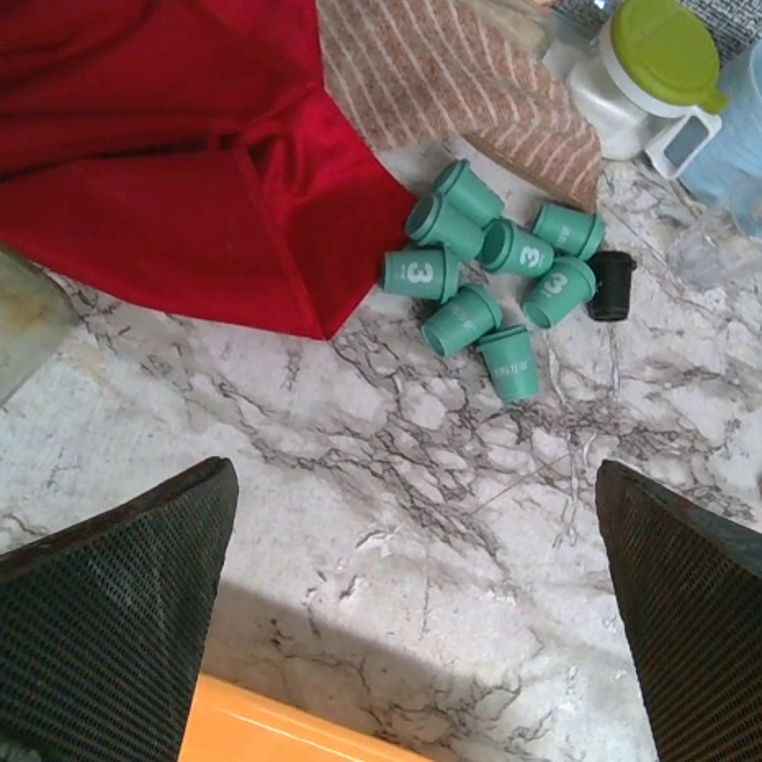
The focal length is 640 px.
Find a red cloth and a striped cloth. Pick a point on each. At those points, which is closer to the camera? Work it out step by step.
Red cloth: at (143, 147), depth: about 34.0 cm
Striped cloth: at (437, 74), depth: about 39.4 cm
Comparison: 34.0 < 39.4
Answer: red cloth
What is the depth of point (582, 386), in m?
0.429
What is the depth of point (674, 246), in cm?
48.2
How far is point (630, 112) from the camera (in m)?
0.445
